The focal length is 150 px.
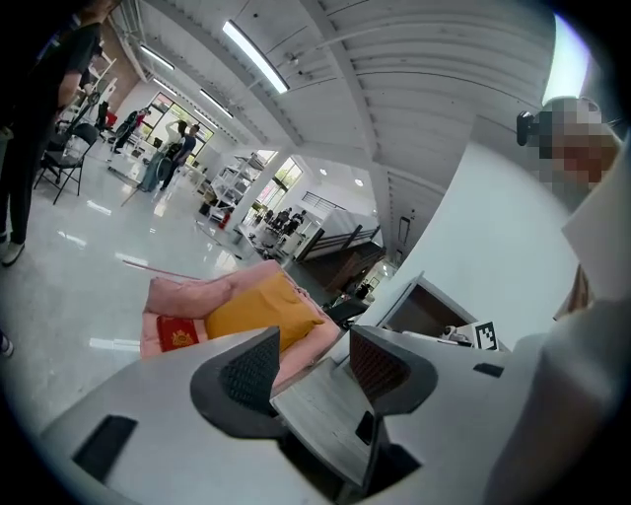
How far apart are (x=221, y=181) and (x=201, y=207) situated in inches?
39.45

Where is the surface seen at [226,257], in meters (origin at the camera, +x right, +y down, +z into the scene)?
(-1.527, 0.074, 2.337)

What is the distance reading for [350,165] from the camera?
2.320 m

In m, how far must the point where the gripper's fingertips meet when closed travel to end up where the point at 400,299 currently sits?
0.564

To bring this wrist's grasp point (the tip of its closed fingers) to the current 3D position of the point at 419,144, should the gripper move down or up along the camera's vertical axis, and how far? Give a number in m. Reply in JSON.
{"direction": "up", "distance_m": 1.388}

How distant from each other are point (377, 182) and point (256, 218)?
3.859 meters

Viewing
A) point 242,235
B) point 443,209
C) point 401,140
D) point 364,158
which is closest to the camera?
point 443,209

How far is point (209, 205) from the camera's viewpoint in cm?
322.4

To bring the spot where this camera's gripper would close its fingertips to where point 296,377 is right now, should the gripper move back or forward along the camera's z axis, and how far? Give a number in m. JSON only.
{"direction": "forward", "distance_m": 0.363}

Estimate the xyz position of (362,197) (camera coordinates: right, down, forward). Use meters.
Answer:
(1.433, -1.710, 4.284)

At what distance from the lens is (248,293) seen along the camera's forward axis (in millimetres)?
700

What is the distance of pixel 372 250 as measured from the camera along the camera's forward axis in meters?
5.398

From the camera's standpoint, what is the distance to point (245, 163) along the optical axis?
10.387ft

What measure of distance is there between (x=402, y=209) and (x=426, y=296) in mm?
2968

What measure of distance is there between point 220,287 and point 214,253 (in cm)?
185.4

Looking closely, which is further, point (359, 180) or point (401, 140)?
point (359, 180)

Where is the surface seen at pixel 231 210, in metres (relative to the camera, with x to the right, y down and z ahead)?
(-2.227, -1.143, 3.565)

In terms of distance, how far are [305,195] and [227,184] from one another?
2451 mm

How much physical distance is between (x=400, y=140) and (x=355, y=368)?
7.752 feet

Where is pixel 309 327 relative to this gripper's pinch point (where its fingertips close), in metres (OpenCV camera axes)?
(-0.036, 0.277, 0.510)

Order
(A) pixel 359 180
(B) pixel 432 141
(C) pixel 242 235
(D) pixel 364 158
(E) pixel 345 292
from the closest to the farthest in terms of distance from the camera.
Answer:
(B) pixel 432 141 < (D) pixel 364 158 < (C) pixel 242 235 < (A) pixel 359 180 < (E) pixel 345 292

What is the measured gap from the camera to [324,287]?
3911mm

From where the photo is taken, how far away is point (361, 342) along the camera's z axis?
0.082 m

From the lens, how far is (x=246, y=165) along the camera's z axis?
3215mm

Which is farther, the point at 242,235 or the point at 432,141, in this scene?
the point at 242,235

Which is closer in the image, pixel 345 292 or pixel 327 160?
pixel 327 160

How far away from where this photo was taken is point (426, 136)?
1199mm
